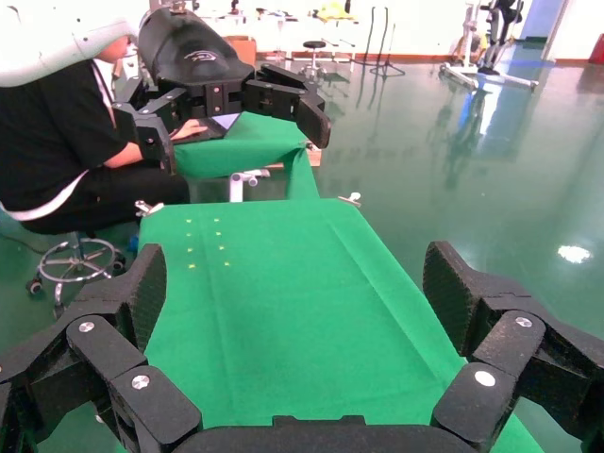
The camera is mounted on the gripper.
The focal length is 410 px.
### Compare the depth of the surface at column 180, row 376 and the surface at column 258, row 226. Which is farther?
The surface at column 258, row 226 sits farther back.

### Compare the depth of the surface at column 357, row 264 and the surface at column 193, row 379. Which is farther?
The surface at column 357, row 264 sits farther back.

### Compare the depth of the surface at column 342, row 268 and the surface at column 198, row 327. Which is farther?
The surface at column 342, row 268 sits farther back.

